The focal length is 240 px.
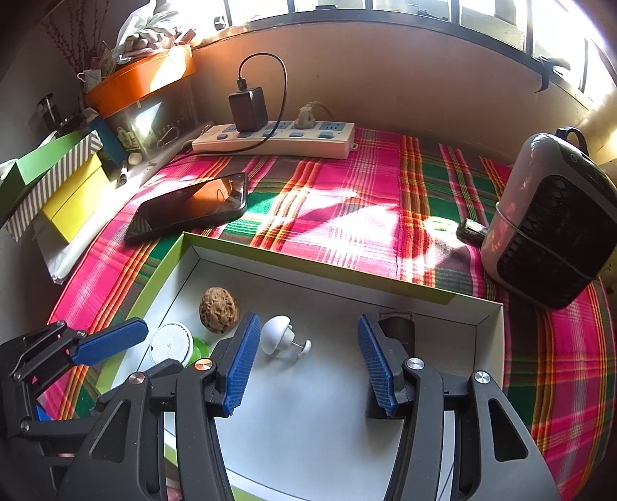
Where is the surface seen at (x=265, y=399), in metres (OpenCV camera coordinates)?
(-0.026, 0.087, 0.128)

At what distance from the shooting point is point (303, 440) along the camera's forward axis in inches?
4.36

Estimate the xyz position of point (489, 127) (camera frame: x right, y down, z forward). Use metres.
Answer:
(0.305, -0.220, 0.262)

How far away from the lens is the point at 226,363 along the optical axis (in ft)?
0.25

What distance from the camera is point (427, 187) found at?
0.789 feet

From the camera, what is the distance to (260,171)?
0.28 metres

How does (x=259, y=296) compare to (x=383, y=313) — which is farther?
(x=259, y=296)

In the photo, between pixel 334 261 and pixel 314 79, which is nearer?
pixel 334 261

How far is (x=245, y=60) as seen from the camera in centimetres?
24.2

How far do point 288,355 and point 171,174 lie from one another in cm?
33.8

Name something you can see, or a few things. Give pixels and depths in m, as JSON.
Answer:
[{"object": "small white hook", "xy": [276, 334], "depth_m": 0.127}, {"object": "black phone", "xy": [191, 206], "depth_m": 0.236}, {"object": "charger", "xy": [248, 110], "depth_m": 0.281}, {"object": "brown walnut", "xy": [219, 308], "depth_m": 0.140}]

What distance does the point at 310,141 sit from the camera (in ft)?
0.90

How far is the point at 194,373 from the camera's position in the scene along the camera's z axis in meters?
0.07

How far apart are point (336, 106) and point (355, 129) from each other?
0.235 feet

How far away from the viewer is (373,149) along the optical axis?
0.30 m

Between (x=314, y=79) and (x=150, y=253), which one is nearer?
(x=150, y=253)

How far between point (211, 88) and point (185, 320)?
1.643 ft

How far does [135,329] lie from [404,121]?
0.45 metres
